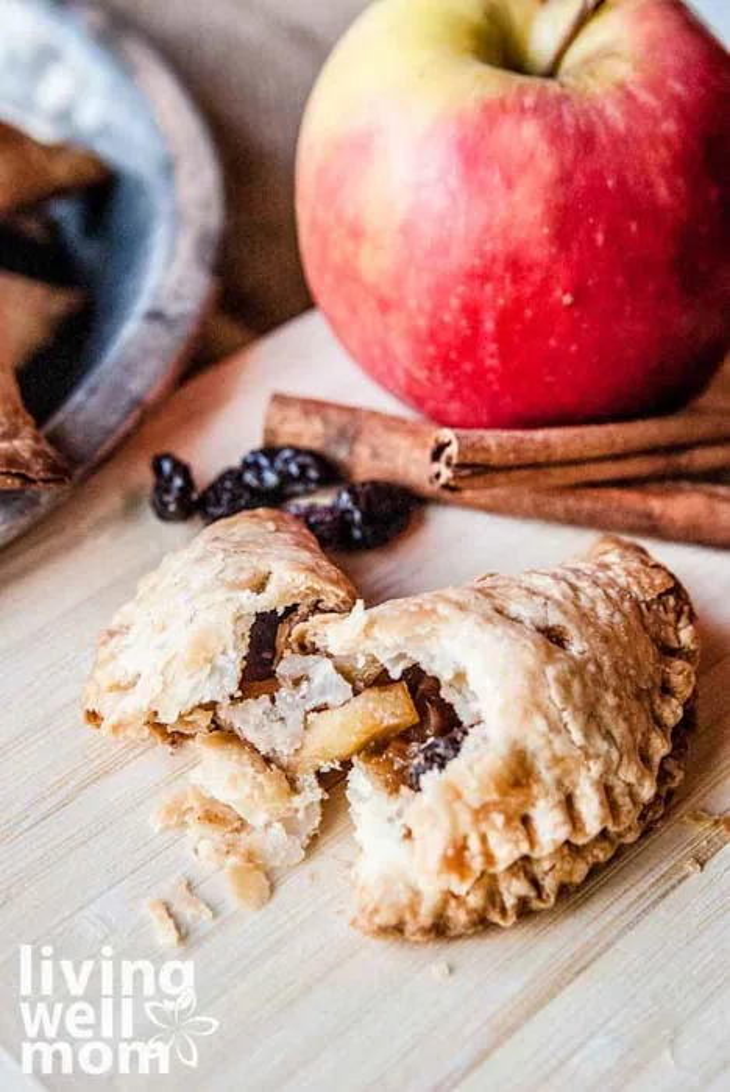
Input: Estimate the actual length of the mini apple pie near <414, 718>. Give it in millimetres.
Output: Around 92 millimeters long.
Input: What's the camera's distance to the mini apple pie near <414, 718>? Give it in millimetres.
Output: I'd estimate 337 millimeters.
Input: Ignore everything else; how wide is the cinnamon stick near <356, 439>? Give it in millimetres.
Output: Roughly 13 millimeters.
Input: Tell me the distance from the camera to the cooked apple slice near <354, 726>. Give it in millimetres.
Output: Looks like 338 millimeters.
